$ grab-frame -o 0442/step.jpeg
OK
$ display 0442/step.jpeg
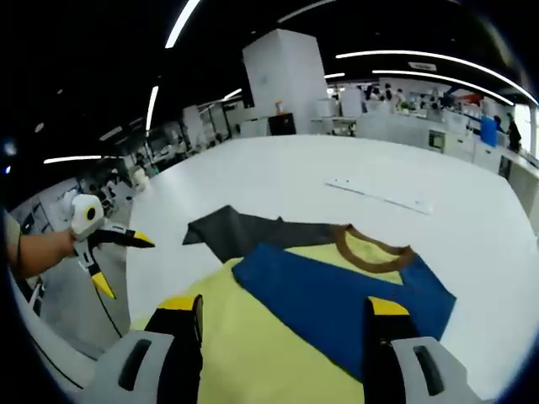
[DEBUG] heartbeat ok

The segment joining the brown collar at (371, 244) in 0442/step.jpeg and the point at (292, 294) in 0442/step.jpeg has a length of 147 mm.
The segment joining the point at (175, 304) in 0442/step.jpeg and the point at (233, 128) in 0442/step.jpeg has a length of 5660 mm.
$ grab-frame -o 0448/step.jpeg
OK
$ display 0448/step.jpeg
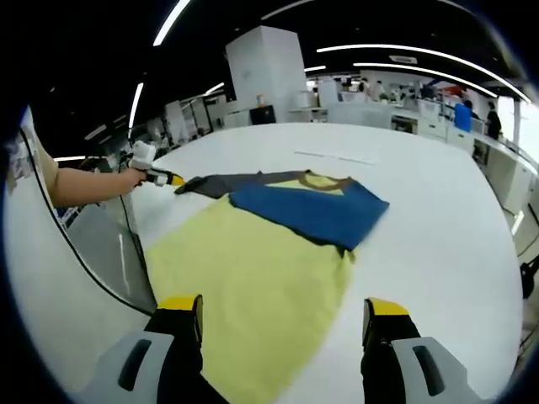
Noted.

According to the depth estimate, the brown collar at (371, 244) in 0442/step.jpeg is 257 mm from the camera.
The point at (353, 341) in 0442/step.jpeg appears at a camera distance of 147 mm.
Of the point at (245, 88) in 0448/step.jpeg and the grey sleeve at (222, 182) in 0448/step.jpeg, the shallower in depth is the grey sleeve at (222, 182) in 0448/step.jpeg.
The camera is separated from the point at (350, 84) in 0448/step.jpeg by 3565 mm.
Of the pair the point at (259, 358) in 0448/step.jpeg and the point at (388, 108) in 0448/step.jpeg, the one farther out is the point at (388, 108) in 0448/step.jpeg.
